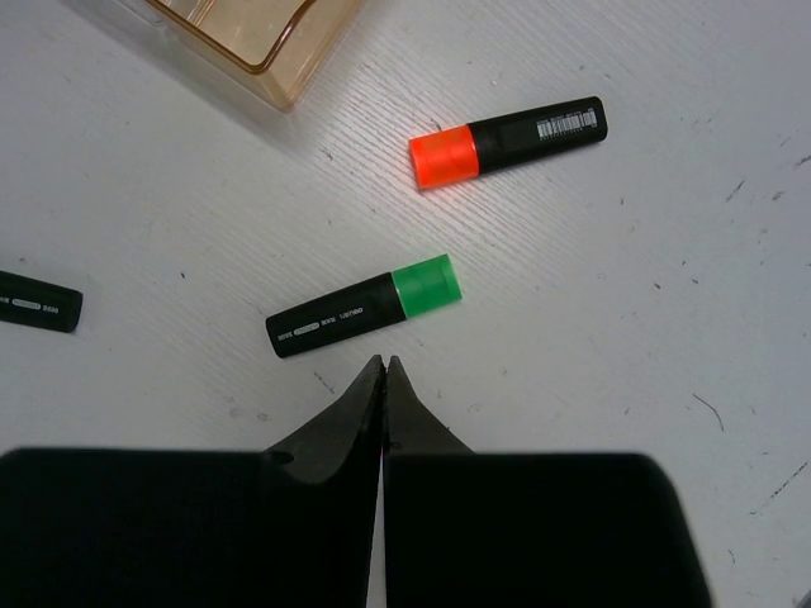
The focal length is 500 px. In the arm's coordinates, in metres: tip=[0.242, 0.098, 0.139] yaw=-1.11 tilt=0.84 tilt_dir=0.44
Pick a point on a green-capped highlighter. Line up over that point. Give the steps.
Green-capped highlighter: at (364, 307)
Going straight down, the gripper lands at: (388, 330)
Gap right in the picture ≈ -0.013 m
Gap up in the picture ≈ 0.013 m
Picture right, in the arm's axes = (cos(yaw), sin(yaw)) = (cos(-1.11), sin(-1.11)) = (0.445, -0.896)
Picture up, in the arm's axes = (-sin(yaw), cos(yaw)) = (0.896, 0.445)
Move = gap right × picture right + gap up × picture up = -0.013 × (0.445, -0.896) + 0.013 × (0.896, 0.445) = (0.006, 0.017) m
Target = tip + move = (0.242, 0.098) + (0.006, 0.017) = (0.248, 0.115) m
Length of the move = √(0.006² + 0.017²) = 0.018 m
Lined up before moving (within 0.02 m)? 0.018 < 0.02, so yes
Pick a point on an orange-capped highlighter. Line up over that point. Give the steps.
Orange-capped highlighter: at (507, 139)
Going straight down, the gripper lands at: (388, 330)
Gap right in the picture ≈ 0.061 m
Gap up in the picture ≈ 0.100 m
Picture right, in the arm's axes = (cos(yaw), sin(yaw)) = (cos(-1.11), sin(-1.11)) = (0.445, -0.896)
Picture up, in the arm's axes = (-sin(yaw), cos(yaw)) = (0.896, 0.445)
Move = gap right × picture right + gap up × picture up = 0.061 × (0.445, -0.896) + 0.100 × (0.896, 0.445) = (0.117, -0.010) m
Target = tip + move = (0.242, 0.098) + (0.117, -0.010) = (0.359, 0.088) m
Length of the move = √(0.117² + (-0.010)²) = 0.117 m
Lined up before moving (within 0.02 m)? 0.117 ≥ 0.02, so no
